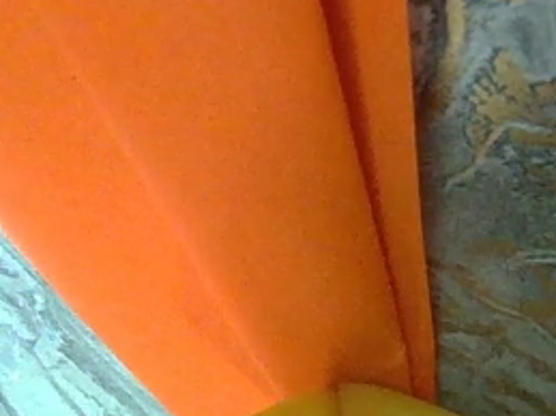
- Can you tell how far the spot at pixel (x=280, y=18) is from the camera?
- The camera is separated from the spot at pixel (x=280, y=18) by 7.2 cm.
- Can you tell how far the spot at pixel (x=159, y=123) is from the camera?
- The camera is separated from the spot at pixel (x=159, y=123) by 8.4 cm.
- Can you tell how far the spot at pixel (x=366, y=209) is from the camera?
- The camera is separated from the spot at pixel (x=366, y=209) by 7.9 cm.
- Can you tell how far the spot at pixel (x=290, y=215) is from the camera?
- The camera is separated from the spot at pixel (x=290, y=215) by 8.1 cm.
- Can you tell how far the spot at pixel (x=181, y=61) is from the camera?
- The camera is separated from the spot at pixel (x=181, y=61) by 7.8 cm.
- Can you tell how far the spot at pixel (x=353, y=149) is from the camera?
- The camera is separated from the spot at pixel (x=353, y=149) by 7.7 cm.
